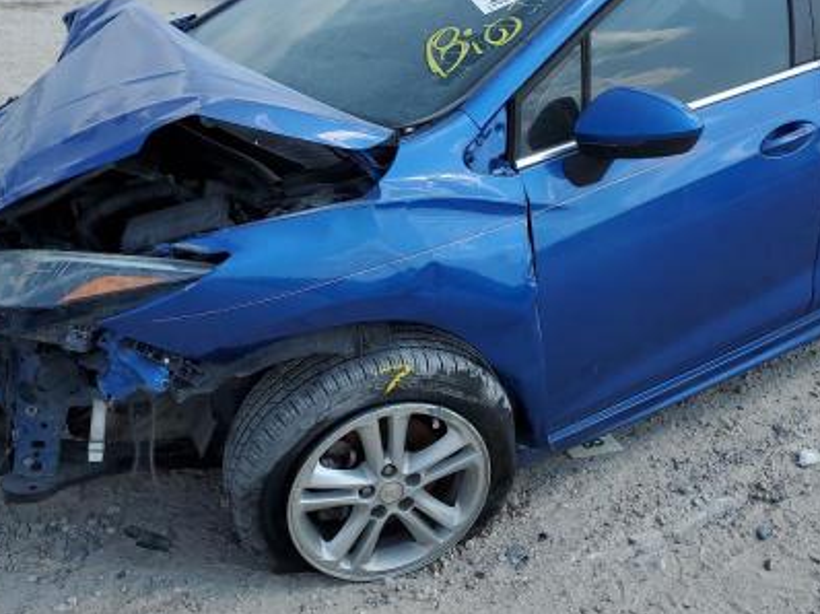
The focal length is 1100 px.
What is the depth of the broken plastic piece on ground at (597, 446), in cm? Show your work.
Opposite edges: (568, 456), (619, 441)
Actual size ~ 16.9 cm
Size in the image = sqrt((619 - 568)**2 + (456 - 441)**2) = 53 px
Distance from the camera = focal length * actual size / size in the image = 1100 * 16.9 / 53 = 350.8 cm
